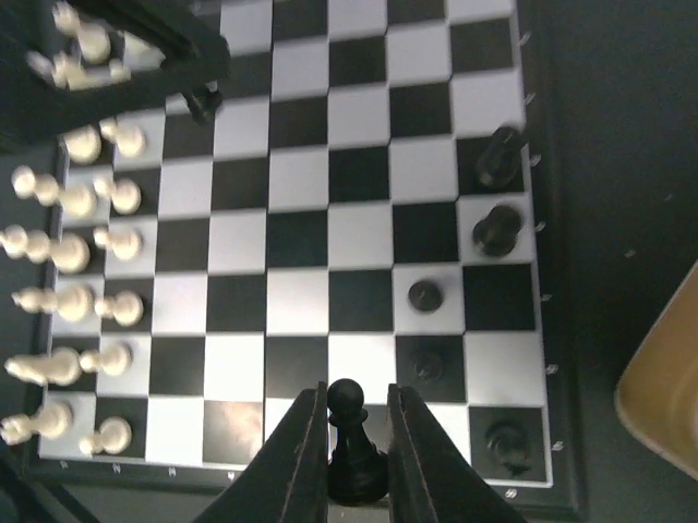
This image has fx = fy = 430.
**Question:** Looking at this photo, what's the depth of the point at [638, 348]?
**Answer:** ~7.5 inches

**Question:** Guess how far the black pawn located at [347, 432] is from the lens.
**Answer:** ~3.7 inches

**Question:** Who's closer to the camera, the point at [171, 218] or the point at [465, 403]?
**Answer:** the point at [465, 403]

